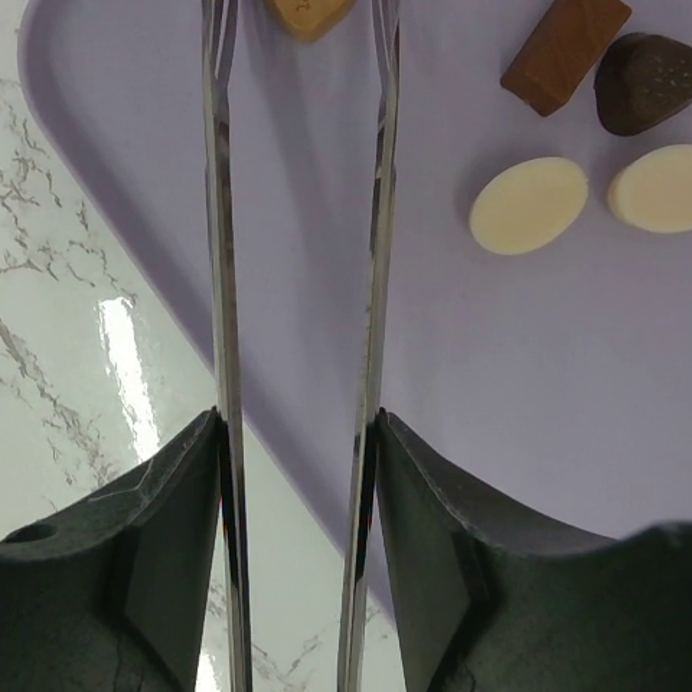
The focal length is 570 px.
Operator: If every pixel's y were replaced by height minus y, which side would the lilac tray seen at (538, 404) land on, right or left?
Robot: right
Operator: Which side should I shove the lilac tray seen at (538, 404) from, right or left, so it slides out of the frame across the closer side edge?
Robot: left
